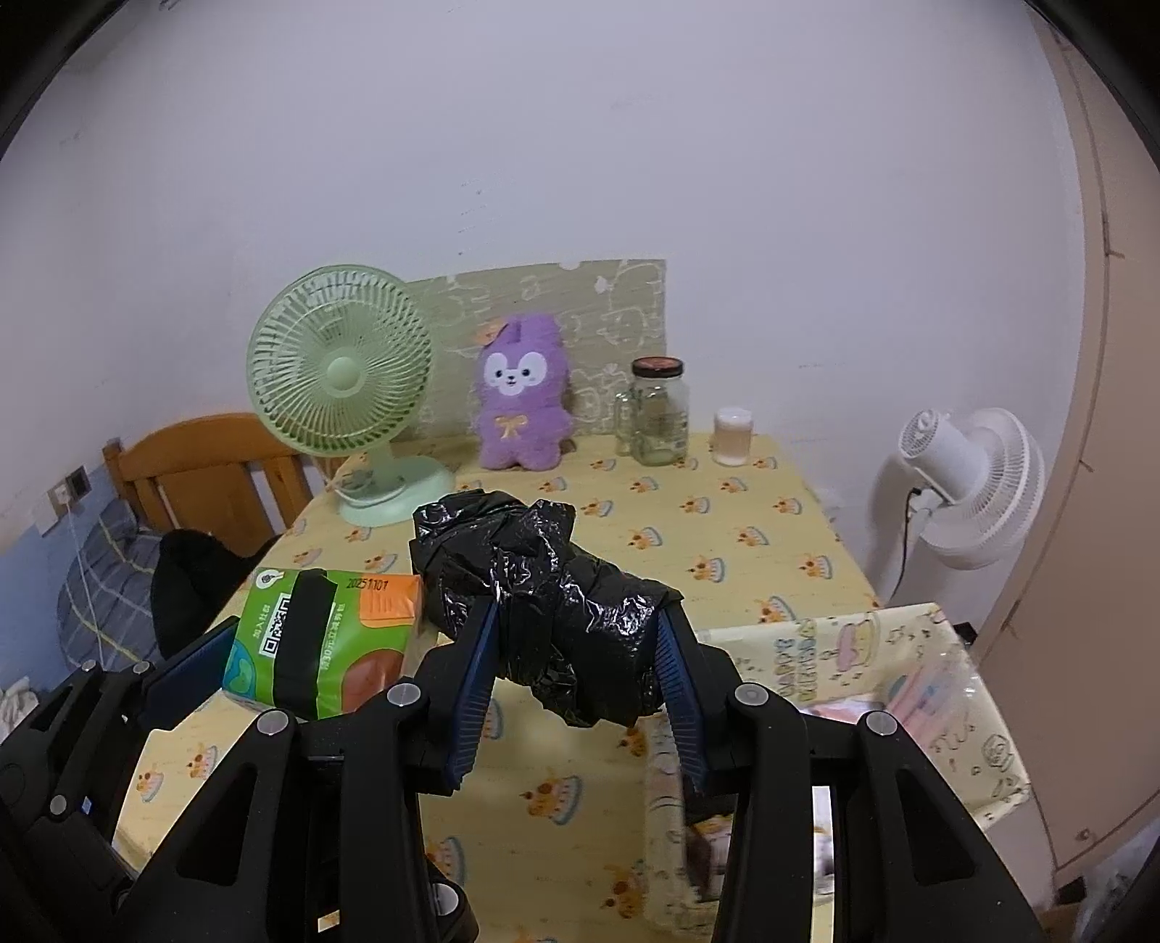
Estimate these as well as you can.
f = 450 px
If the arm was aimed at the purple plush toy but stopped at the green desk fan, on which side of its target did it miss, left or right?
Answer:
Left
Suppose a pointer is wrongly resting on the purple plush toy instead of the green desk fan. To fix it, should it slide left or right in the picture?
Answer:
Left
